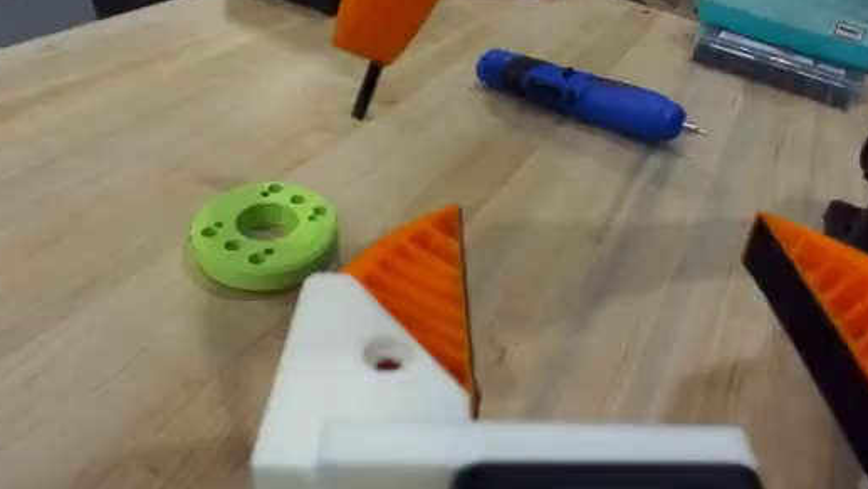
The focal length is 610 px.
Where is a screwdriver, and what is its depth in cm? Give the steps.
Position in the image: (623, 108)
Opposite edges: (478, 67), (705, 132)
Size in the image = √((705 − 478)² + (132 − 67)²) = 236 px
Real size ≈ 23.4 cm
Distance from the camera = focal length × real size / size in the image = 610 × 23.4 / 236 = 60.5 cm
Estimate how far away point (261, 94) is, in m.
0.547
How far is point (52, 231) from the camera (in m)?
0.380
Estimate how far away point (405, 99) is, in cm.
57.8
